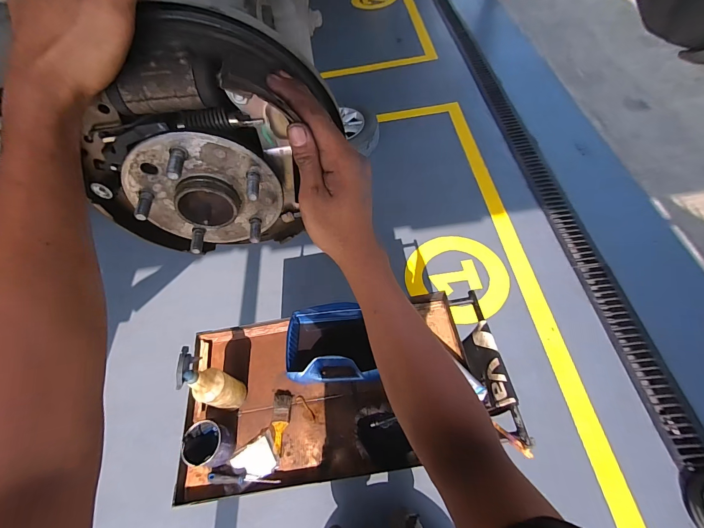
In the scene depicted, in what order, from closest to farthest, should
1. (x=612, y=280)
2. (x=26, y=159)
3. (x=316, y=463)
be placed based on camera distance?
(x=26, y=159) < (x=316, y=463) < (x=612, y=280)

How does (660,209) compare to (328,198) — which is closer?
(328,198)

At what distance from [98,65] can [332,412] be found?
35.24 inches

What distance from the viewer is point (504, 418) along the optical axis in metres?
0.898

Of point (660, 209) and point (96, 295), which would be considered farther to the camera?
point (660, 209)

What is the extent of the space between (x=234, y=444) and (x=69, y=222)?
33.74 inches

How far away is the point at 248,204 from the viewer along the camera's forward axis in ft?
1.191

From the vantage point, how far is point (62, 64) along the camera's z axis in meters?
0.228

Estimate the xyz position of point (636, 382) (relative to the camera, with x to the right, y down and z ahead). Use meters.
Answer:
(1.427, 0.592, 1.664)

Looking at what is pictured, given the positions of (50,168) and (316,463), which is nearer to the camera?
(50,168)

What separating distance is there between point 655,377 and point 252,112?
235.4 centimetres

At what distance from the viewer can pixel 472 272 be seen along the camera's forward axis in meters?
1.950

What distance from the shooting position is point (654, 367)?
1.740 m

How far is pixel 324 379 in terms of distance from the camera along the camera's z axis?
2.967ft

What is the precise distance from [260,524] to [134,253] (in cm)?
172.1

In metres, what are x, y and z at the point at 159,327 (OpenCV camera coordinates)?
(-1.186, 0.389, 2.040)

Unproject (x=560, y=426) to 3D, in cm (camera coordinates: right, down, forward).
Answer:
(103.4, 80.7, 164.4)

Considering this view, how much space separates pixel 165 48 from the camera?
0.280 metres

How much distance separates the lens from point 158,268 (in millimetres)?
2172

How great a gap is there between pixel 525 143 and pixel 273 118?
8.376 ft

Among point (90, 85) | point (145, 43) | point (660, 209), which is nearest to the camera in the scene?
point (90, 85)

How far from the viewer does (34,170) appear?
0.721 ft

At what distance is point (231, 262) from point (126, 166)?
1.942m
